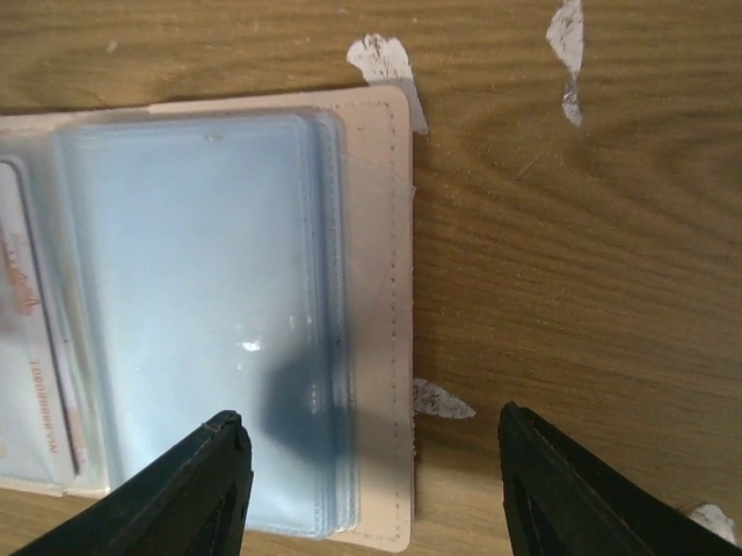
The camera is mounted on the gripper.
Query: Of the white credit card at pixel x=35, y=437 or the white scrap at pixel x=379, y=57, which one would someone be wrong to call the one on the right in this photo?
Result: the white credit card
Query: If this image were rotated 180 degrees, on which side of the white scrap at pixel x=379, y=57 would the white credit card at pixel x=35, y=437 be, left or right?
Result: right
